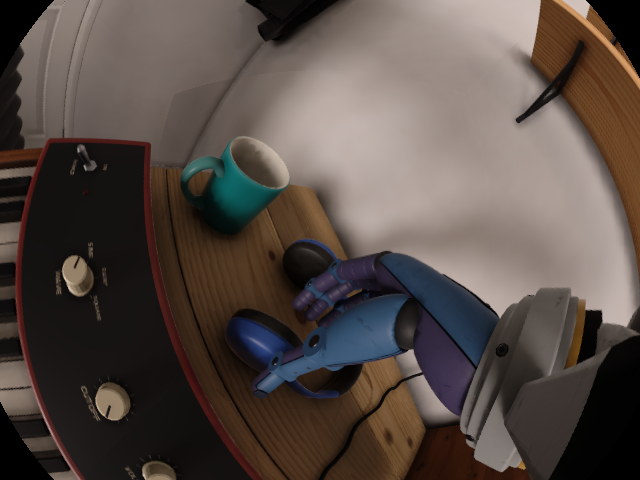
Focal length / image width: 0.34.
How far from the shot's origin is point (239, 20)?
447 millimetres

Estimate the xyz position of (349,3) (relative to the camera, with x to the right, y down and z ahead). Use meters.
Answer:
(0.088, -0.707, 0.360)

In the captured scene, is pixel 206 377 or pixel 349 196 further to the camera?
pixel 349 196

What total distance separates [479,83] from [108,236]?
537 millimetres

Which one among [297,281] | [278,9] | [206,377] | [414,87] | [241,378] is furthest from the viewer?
[278,9]

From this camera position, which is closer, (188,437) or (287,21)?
(188,437)

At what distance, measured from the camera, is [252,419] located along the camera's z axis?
6.08 inches

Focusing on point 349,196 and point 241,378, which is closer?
point 241,378

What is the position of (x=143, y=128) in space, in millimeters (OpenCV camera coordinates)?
(-790, -499, 645)

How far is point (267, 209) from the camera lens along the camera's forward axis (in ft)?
1.088

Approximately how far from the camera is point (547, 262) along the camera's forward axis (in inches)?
8.30

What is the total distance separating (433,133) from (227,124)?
74.7cm

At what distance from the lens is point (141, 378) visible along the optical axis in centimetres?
7.3

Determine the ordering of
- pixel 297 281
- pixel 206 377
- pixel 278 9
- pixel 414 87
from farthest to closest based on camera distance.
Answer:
pixel 278 9
pixel 414 87
pixel 297 281
pixel 206 377

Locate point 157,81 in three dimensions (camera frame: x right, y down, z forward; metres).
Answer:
(-0.629, -0.613, 0.503)

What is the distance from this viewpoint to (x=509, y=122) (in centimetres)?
22.8

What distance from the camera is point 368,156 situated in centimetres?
39.9

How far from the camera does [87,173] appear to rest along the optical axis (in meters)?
0.088

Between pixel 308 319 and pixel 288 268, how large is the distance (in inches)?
3.55

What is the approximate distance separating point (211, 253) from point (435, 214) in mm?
345

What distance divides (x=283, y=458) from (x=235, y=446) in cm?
11.7

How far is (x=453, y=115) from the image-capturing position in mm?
289

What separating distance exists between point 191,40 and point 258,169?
2.465 ft
